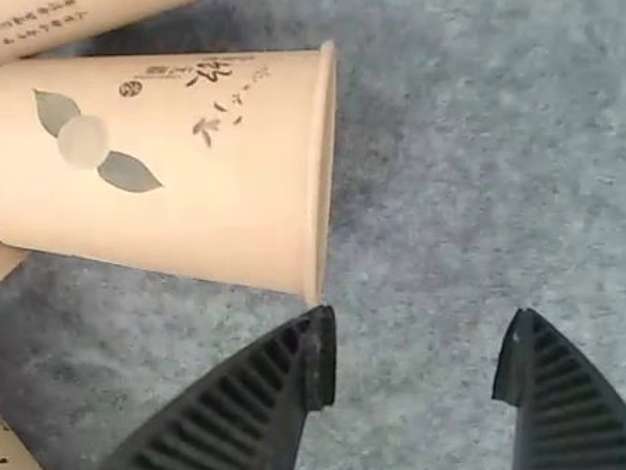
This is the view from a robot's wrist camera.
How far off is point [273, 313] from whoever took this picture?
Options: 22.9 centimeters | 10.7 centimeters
22.9 centimeters
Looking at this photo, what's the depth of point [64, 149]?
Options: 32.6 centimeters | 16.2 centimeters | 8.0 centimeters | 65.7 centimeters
16.2 centimeters
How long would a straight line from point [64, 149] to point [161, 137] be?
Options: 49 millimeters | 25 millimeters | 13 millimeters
25 millimeters
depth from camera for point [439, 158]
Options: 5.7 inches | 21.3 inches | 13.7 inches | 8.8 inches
8.8 inches
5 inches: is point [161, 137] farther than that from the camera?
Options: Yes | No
Yes
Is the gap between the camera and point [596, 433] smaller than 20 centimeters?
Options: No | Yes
Yes
